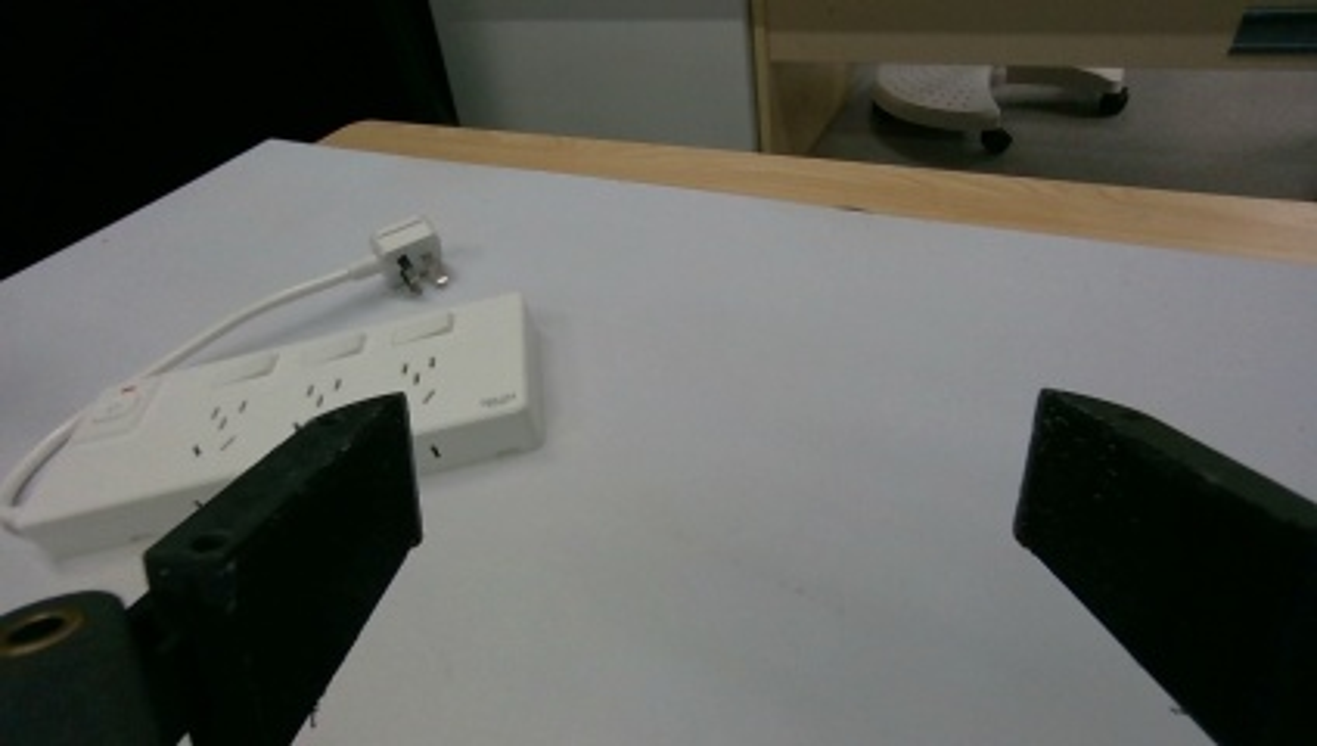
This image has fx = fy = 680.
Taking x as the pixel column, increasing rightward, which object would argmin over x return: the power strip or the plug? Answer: The power strip.
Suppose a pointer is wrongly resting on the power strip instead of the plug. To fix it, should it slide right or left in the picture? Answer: Right.
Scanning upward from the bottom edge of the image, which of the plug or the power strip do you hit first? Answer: The power strip.
